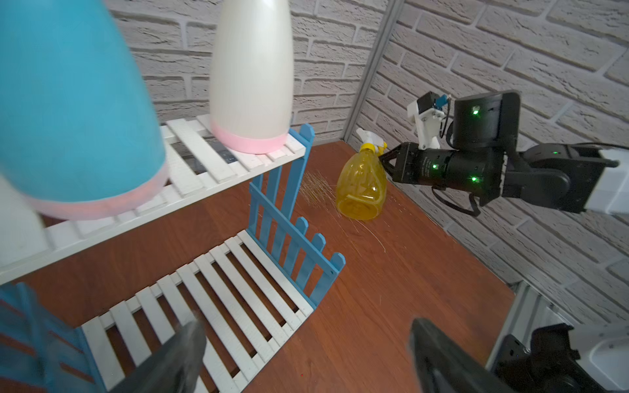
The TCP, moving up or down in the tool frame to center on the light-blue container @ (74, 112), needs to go three inches up.
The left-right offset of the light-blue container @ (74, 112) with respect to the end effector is four inches to the left.
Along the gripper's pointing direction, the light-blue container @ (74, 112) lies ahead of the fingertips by two inches.
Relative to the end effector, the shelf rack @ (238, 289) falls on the left.
